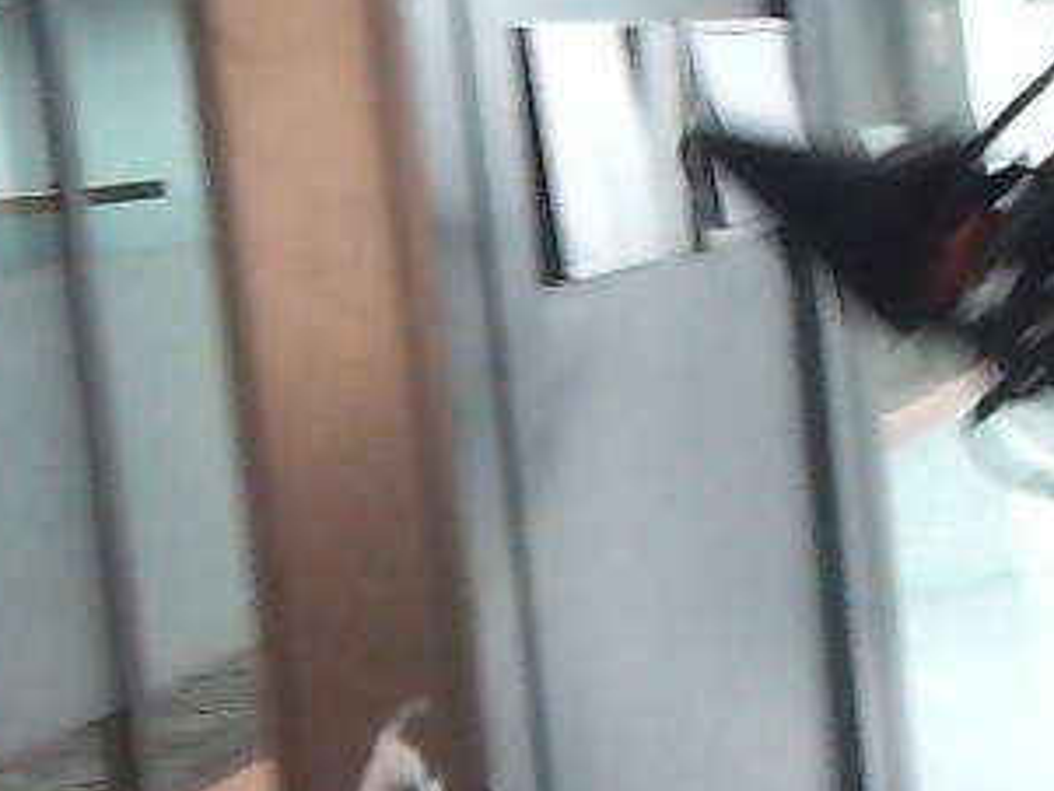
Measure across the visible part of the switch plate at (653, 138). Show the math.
Physical span: about 9.5 cm
Edges: (594, 24), (630, 266)
Apparent span = sqrt((630 - 594)^2 + (266 - 24)^2) = 245 px
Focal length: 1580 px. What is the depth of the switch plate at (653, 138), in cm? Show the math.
Distance = focal length * physical span / apparent span = 1580 * 9.5 / 245 = 61.3 cm
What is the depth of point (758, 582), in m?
0.694
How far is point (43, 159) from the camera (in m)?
3.389
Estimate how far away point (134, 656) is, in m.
3.467
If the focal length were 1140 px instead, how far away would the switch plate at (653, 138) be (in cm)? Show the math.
Distance = focal length * physical span / apparent span = 1140 * 9.5 / 245 = 44.2 cm
